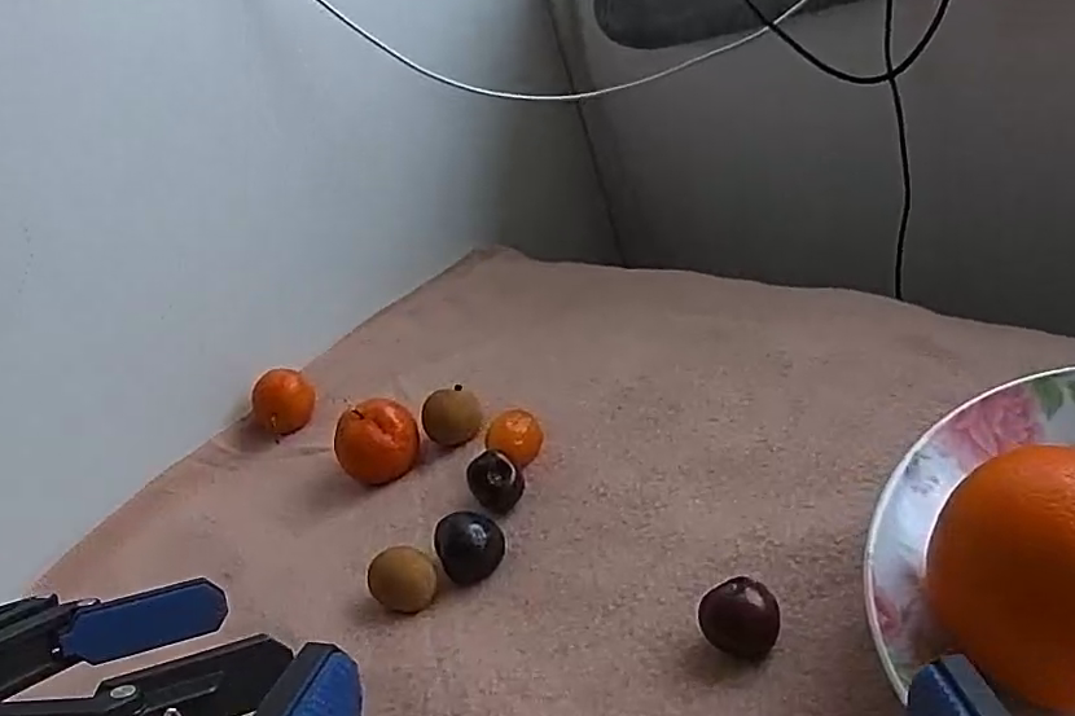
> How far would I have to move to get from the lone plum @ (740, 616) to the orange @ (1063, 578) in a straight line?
10 cm
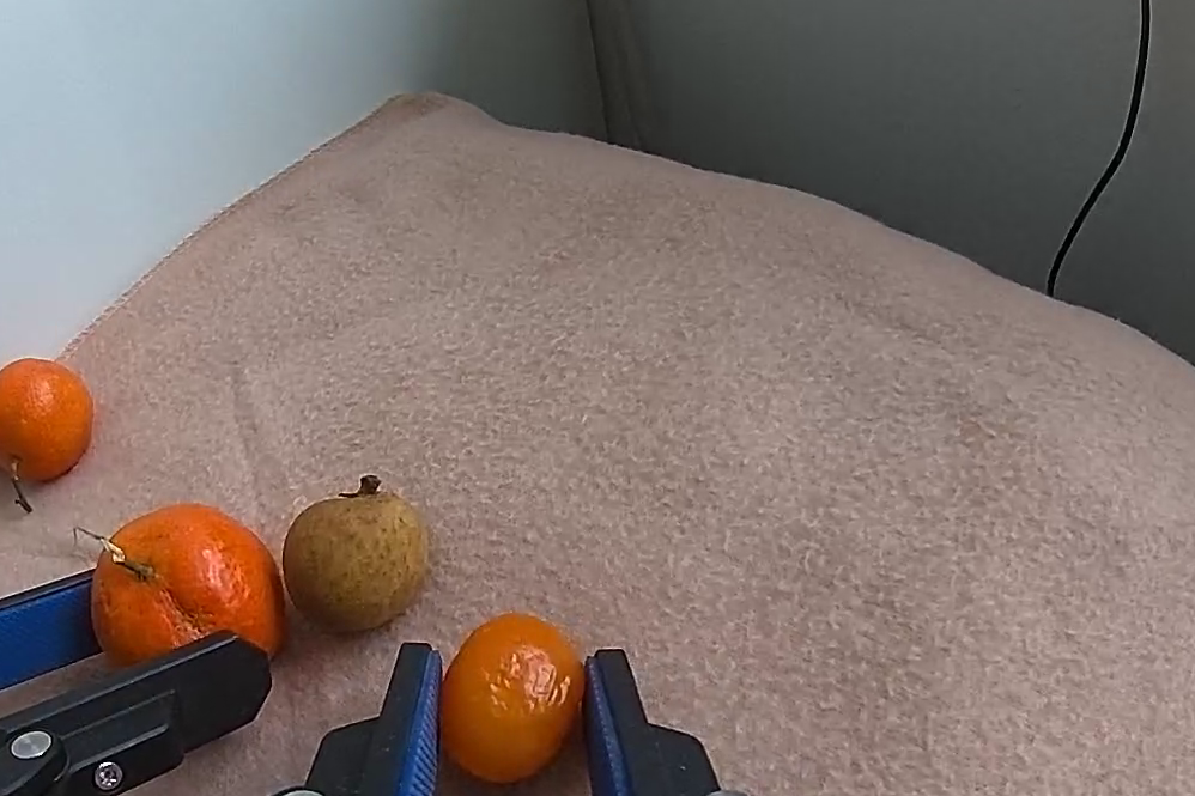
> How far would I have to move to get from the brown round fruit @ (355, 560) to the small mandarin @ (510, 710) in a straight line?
4 cm
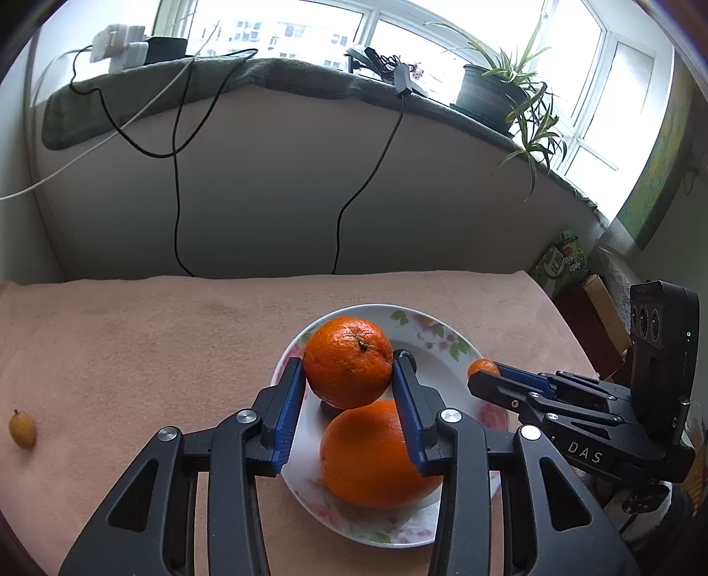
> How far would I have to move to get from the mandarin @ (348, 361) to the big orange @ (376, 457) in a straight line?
5 cm
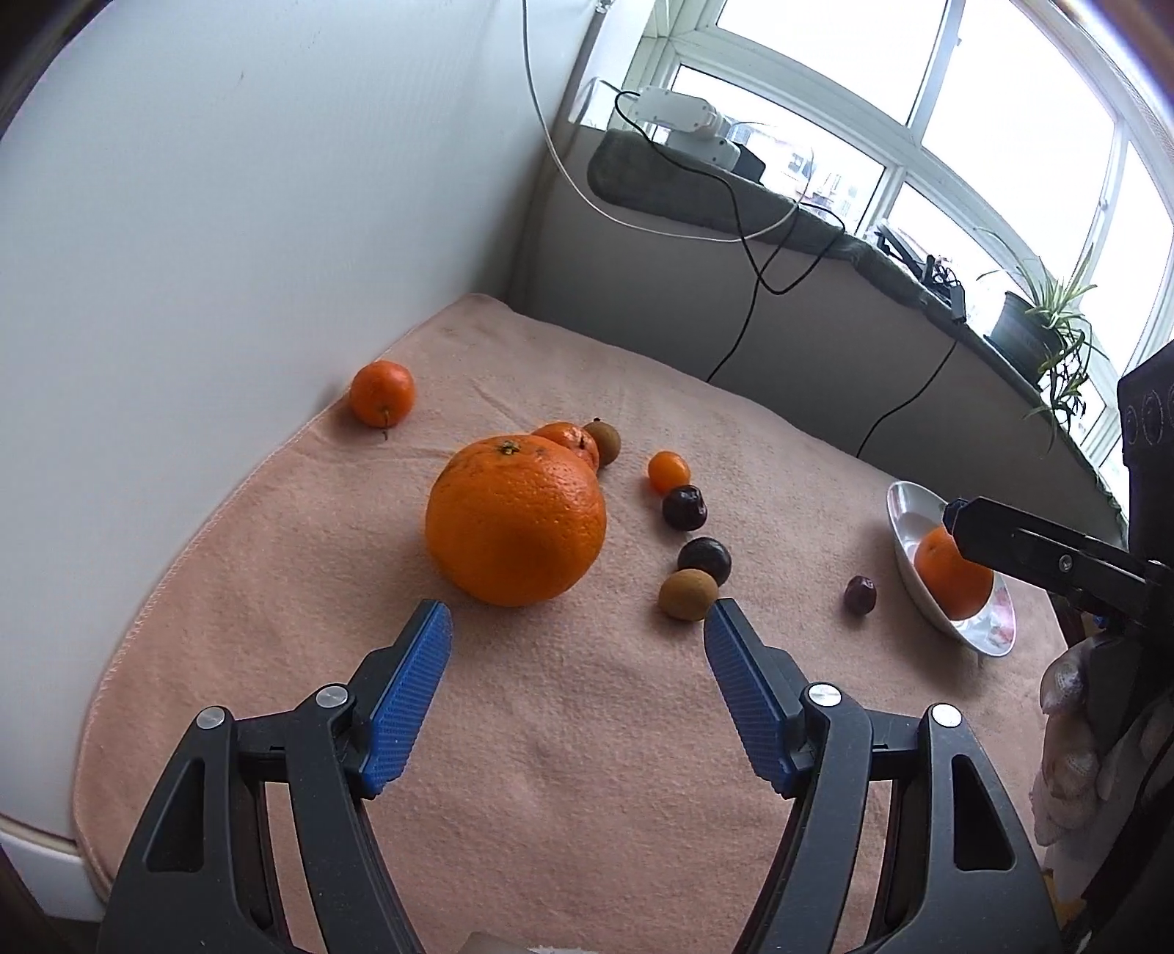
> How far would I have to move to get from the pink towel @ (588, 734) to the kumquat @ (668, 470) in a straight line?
15 cm
